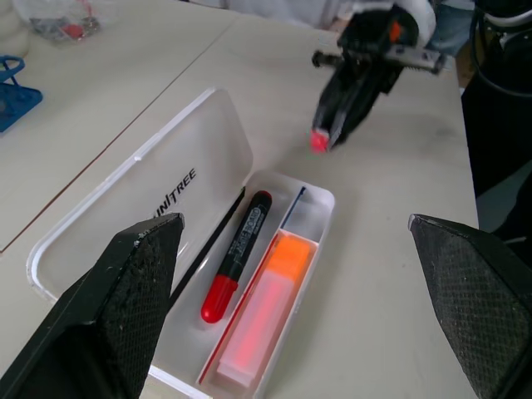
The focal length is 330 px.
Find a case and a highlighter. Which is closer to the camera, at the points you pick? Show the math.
Case: pixel (191, 170), depth ≈ 25.2 cm
Highlighter: pixel (261, 323), depth ≈ 22.8 cm
Compare the depths: 22.8 < 25.2
Answer: highlighter
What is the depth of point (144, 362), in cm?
7.2
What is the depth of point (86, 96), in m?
0.408
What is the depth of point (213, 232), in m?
0.277
